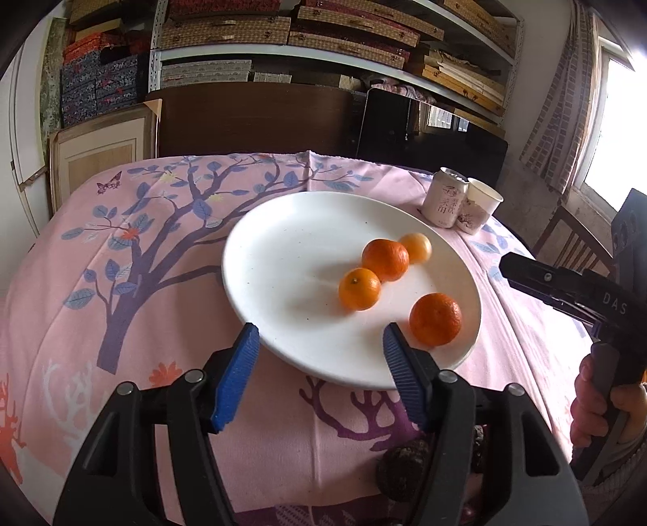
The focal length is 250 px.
Of the surface at (381, 388) and the surface at (154, 194), nearest the camera position is the surface at (381, 388).
Straight-line distance, the surface at (453, 163) to the surface at (445, 200): 100.6 centimetres.
In the real scene, the surface at (288, 221) and the surface at (321, 412) are separated by 20.4 centimetres, point to point.
